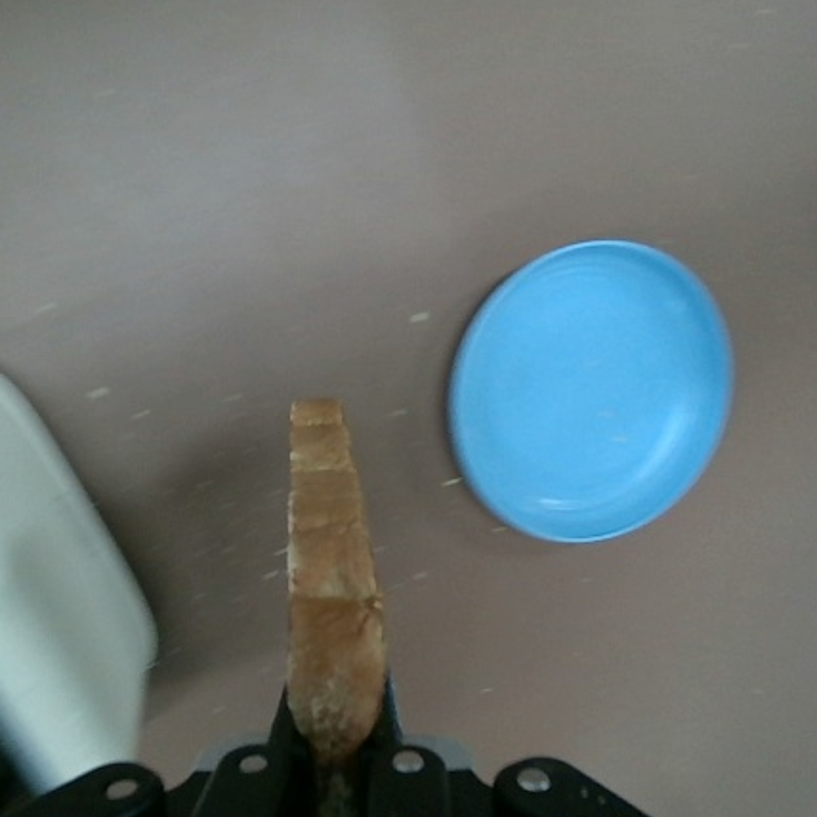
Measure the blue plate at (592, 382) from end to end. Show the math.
Physical span ~ 19.8 cm
Edge pixels: (590, 243), (590, 539)
Span in the image = 539 - 243 = 296 px
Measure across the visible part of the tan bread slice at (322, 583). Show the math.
Physical span ~ 1.6 cm
Edge pixels: (289, 583), (375, 583)
Span in the image = 375 - 289 = 86 px
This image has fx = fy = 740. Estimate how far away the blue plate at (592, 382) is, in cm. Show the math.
Distance = focal length * physical span / span in the image = 740 * 19.8 / 296 = 49.5 cm
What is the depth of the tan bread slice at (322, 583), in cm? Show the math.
Distance = focal length * physical span / span in the image = 740 * 1.6 / 86 = 13.8 cm
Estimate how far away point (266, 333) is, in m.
0.444
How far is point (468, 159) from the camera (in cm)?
45.4
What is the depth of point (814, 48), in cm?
49.6
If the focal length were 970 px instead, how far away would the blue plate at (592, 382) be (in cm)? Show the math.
Distance = focal length * physical span / span in the image = 970 * 19.8 / 296 = 64.9 cm
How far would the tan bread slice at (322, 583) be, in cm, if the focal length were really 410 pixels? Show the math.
Distance = focal length * physical span / span in the image = 410 * 1.6 / 86 = 7.6 cm
